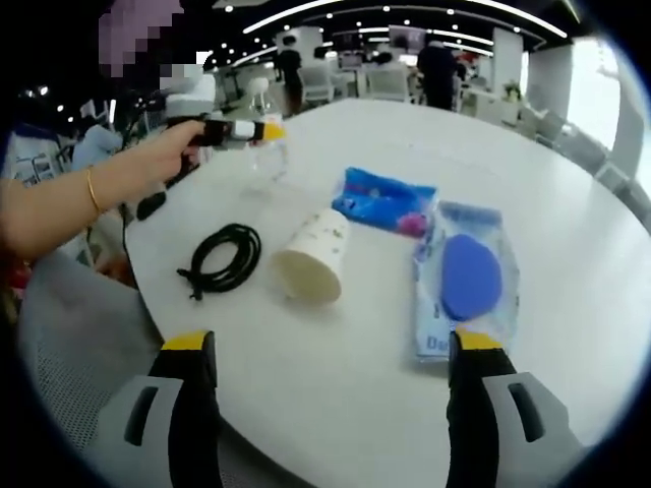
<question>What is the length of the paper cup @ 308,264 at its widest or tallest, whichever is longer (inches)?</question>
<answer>I make the paper cup @ 308,264 about 3.3 in.</answer>
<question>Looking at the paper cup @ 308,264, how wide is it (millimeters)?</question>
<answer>I'd put it at 50 mm.</answer>
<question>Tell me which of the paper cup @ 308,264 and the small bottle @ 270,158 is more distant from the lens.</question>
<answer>The small bottle, it's more distant.</answer>
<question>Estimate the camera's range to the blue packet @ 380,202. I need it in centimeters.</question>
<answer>The camera is 28.0 cm from the blue packet @ 380,202.</answer>
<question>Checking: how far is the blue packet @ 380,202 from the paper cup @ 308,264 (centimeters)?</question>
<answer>It's about 15.4 cm.</answer>
